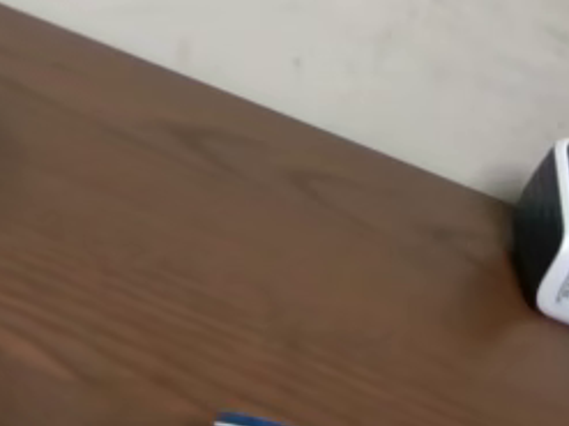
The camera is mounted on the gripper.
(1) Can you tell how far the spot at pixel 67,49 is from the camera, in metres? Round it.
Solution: I'd say 0.56m.
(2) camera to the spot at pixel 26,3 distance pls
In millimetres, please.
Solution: Maybe 583mm.
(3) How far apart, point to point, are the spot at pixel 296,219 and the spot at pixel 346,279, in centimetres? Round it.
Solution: Close to 6cm.
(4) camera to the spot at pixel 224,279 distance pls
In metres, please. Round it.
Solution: The spot at pixel 224,279 sits about 0.41m away.
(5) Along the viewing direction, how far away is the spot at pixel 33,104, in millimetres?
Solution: 475mm from the camera.
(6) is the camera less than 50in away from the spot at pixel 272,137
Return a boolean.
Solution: True
